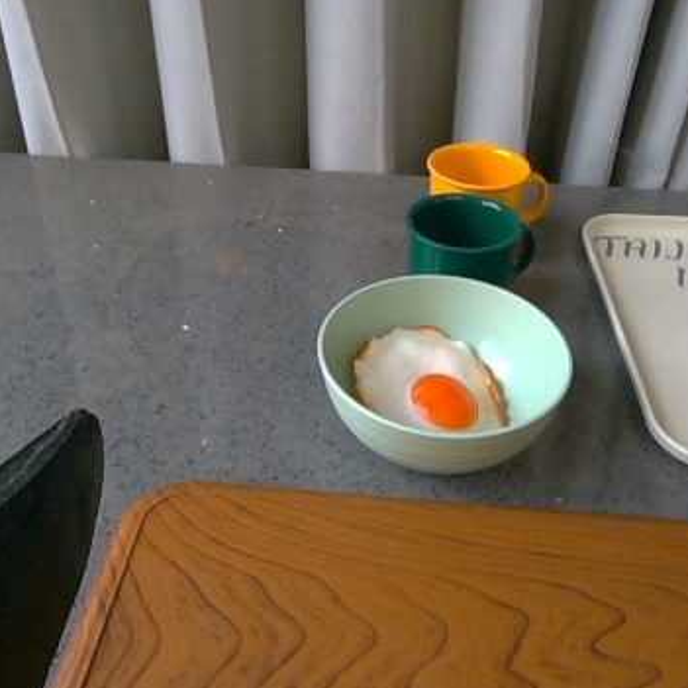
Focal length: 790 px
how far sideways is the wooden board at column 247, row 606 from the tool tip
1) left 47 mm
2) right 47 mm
1
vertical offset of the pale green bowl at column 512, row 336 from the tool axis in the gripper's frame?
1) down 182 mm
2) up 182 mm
1
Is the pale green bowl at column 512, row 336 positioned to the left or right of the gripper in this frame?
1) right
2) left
1
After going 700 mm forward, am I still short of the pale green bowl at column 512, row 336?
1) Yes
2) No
2
